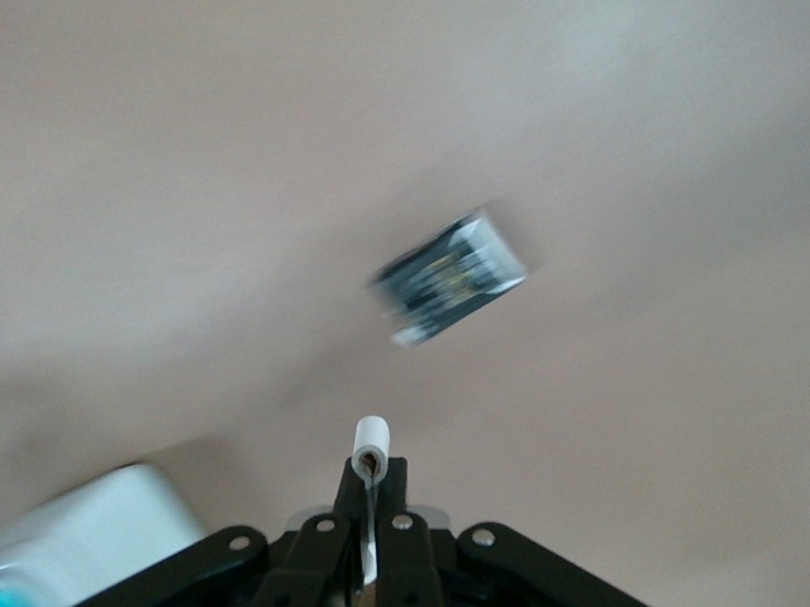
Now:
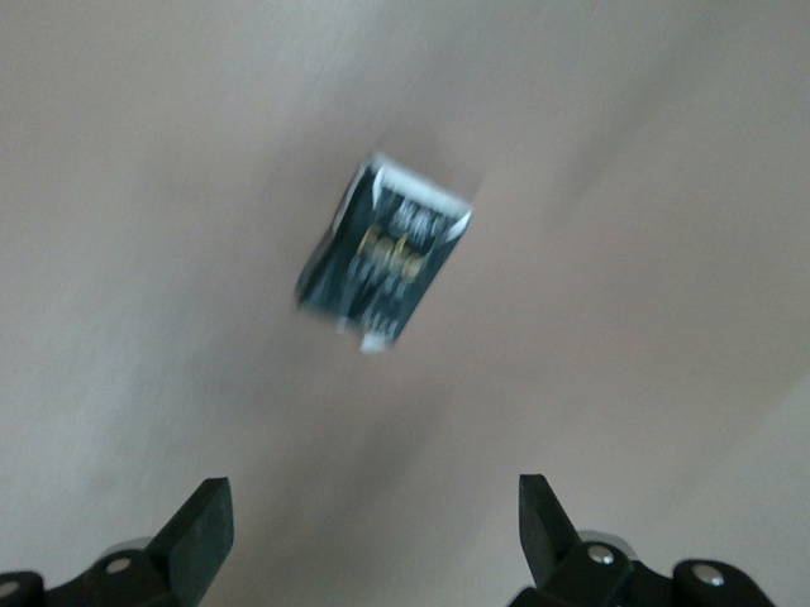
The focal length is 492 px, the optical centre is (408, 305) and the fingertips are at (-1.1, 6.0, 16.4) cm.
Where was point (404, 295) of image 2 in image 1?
[445, 313]
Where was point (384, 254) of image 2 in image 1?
[443, 279]
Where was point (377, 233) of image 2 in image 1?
[446, 263]
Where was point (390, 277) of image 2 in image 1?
[442, 296]
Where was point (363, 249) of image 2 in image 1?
[430, 270]
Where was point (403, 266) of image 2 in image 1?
[456, 292]
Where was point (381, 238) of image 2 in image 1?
[447, 267]
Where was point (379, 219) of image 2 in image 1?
[452, 254]
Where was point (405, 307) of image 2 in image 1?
[443, 322]
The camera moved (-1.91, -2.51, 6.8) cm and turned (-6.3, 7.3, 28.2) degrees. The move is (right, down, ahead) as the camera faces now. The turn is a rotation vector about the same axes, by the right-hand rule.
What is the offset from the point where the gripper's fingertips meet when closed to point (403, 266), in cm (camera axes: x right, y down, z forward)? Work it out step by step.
In image 1: (456, 292)
Lens distortion: small
With the camera's turn undone = (456, 292) rotated by (6.3, -7.3, -28.2) degrees = (371, 234)
Disparity in x = 371 - 403 = -32 px
Pixels from centre = 371 - 408 = -37 px
Depth = (focal length · move right - pixels from centre · move ahead) / disparity = (492 · (-1.91) - (-37) · 6.8) / (-32) = (-939.72 - (-251.6)) / (-32) = -688.12 / (-32) = 21.5 cm
Right of the camera = (x - centre x) · depth / focal length = (403 - 408) · 21.5 / 492 = -0.2 cm
Down from the camera = (y - centre y) · depth / focal length = (266 - 305) · 21.5 / 492 = -1.7 cm
Offset = (right, down, depth) - fingertips = (-0.2, -1.7, 21.5) - (-1.1, 6.0, 16.4) = (0.9, -7.7, 5.1) cm
Between the fingers? no
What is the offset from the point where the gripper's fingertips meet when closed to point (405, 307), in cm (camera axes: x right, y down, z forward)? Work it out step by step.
In image 1: (443, 322)
Lens distortion: small
With the camera's turn undone = (443, 322) rotated by (6.3, -7.3, -28.2) degrees = (373, 266)
Disparity in y = 266 - 307 = -41 px
Pixels from centre = 266 - 305 = -39 px
Depth = (focal length · move down - pixels from centre · move ahead) / disparity = (492 · (-2.51) - (-39) · 6.8) / (-41) = (-1234.92 - (-265.2)) / (-41) = -969.72 / (-41) = 23.7 cm
Right of the camera = (x - centre x) · depth / focal length = (405 - 408) · 23.7 / 492 = -0.1 cm
Down from the camera = (y - centre y) · depth / focal length = (307 - 305) · 23.7 / 492 = 0.1 cm
Offset = (right, down, depth) - fingertips = (-0.1, 0.1, 23.7) - (-1.1, 6.0, 16.4) = (1.0, -5.9, 7.3) cm
Between the fingers? no
